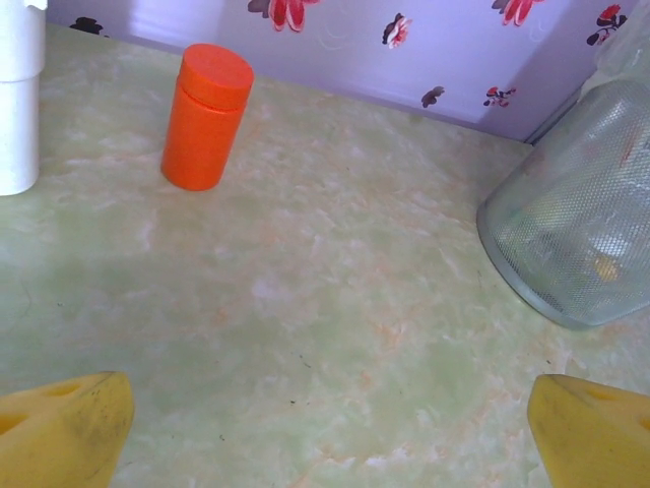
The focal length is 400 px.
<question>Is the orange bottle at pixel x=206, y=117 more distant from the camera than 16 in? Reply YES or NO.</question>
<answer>NO</answer>
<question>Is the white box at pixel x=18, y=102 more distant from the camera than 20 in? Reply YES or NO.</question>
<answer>NO</answer>
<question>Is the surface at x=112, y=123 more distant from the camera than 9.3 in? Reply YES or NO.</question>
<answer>YES</answer>
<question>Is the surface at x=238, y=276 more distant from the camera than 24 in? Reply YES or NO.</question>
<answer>NO</answer>
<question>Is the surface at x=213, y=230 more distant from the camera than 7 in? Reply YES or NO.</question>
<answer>YES</answer>
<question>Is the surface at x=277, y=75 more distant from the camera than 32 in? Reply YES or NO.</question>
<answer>NO</answer>
